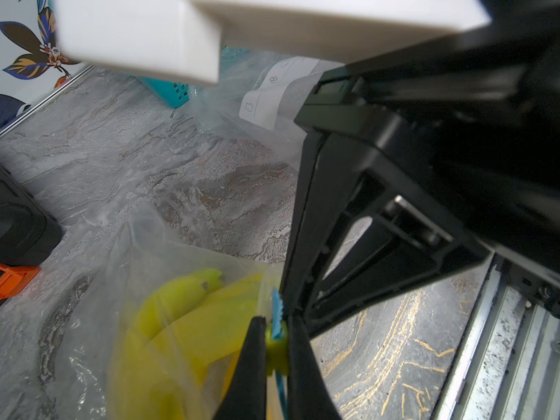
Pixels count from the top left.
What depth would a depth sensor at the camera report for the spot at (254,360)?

7.3 cm.

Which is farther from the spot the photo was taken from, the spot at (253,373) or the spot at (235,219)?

The spot at (235,219).

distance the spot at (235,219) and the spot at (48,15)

48.7 cm.

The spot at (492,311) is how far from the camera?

27.1 cm.

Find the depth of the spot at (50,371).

27.0 cm.

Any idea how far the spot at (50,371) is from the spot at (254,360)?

34.3 cm.

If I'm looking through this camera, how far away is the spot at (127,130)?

38.5 cm.

